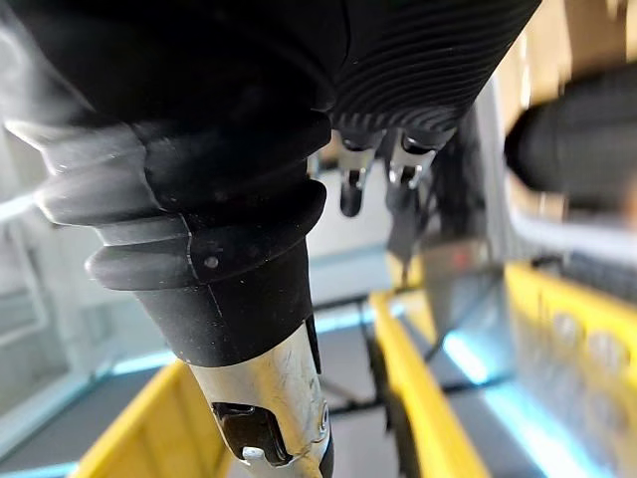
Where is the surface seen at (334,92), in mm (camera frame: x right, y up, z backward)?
(5, 35, -66)

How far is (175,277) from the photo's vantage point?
0.06 meters

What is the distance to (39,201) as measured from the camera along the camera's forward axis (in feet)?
0.20

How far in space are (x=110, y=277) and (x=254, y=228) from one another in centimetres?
3.3

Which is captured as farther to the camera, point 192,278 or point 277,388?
point 277,388

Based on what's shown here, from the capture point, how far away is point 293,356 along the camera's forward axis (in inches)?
3.42

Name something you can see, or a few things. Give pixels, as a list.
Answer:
- housing [576, 128]

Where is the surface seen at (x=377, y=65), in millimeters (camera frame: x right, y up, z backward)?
(15, 43, -69)

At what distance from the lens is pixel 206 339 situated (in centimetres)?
7.4

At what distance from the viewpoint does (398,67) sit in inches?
2.81

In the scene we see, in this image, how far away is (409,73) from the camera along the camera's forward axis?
2.92 inches

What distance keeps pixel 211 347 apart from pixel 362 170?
0.459ft

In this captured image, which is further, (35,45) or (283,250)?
(283,250)

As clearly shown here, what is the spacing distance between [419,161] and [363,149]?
0.096 feet

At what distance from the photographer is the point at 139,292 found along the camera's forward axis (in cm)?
6.8

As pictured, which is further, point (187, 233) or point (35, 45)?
point (187, 233)

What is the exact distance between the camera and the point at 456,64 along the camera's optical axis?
7.2 centimetres

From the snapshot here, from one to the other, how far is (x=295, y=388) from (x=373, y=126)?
0.09m
